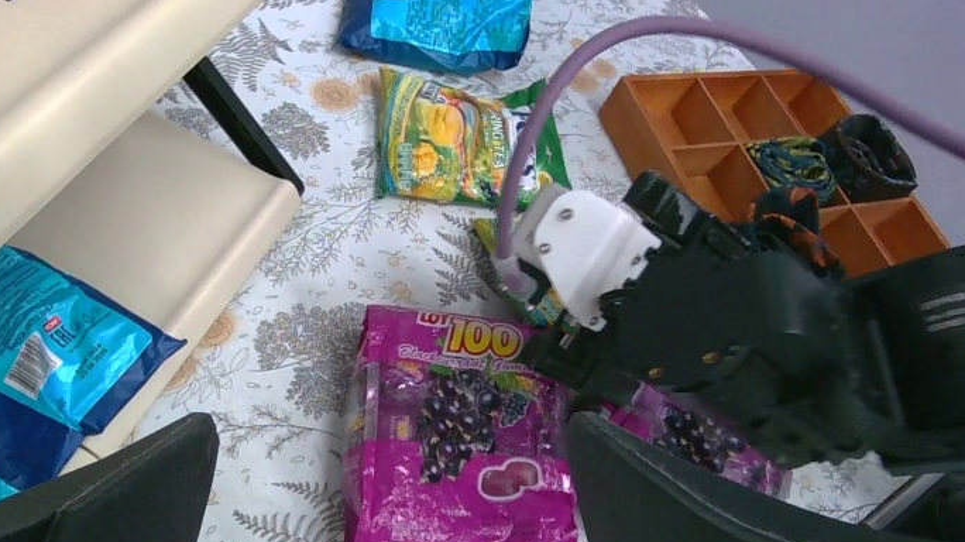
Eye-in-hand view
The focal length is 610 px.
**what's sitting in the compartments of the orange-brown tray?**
some dark, crumpled fabric items

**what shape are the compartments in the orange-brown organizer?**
roughly square

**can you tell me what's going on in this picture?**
a black robot arm with a purple cable reaches over candy bags on a floral-patterned surface, with a divided tray and a cream-coloured rack nearby.

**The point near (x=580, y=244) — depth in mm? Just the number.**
296

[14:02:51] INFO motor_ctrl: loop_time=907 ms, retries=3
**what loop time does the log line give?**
907 ms

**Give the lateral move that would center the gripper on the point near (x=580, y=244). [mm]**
right by 88

